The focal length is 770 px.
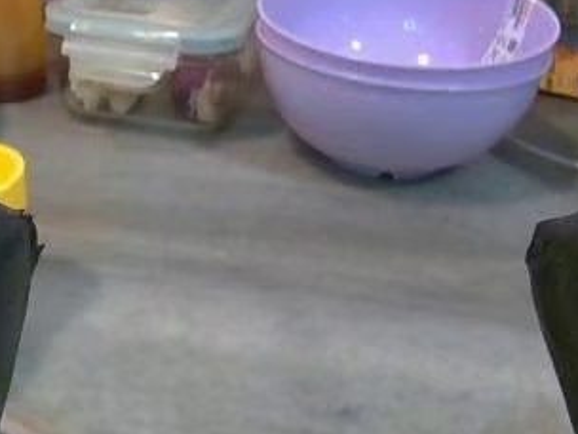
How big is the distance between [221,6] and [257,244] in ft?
0.510

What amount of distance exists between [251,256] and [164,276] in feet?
0.129

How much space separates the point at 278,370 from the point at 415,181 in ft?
0.506

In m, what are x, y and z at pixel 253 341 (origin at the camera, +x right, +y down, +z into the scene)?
(-0.013, 0.044, 0.276)

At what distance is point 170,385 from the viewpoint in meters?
0.251

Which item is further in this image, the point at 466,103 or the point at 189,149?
the point at 189,149

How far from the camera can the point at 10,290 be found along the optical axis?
8.9cm

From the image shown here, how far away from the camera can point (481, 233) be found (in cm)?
35.0

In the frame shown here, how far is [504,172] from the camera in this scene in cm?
40.0

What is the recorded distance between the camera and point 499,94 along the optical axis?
338 mm

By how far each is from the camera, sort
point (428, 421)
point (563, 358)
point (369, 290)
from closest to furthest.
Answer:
point (563, 358) → point (428, 421) → point (369, 290)

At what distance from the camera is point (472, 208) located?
1.210 feet

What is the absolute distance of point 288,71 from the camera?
352 mm

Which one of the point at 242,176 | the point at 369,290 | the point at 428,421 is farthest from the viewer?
the point at 242,176

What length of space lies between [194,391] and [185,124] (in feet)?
0.631

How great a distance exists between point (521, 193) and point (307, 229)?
0.114 meters

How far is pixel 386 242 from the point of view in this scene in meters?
0.338

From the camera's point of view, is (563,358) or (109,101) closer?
(563,358)

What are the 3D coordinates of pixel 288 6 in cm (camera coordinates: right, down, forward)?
(-0.1, -11.0, 40.1)

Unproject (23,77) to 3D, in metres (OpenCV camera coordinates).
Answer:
(-0.154, -0.081, 0.430)

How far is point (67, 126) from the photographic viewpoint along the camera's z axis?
16.18 inches

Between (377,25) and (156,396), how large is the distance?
25.1 cm
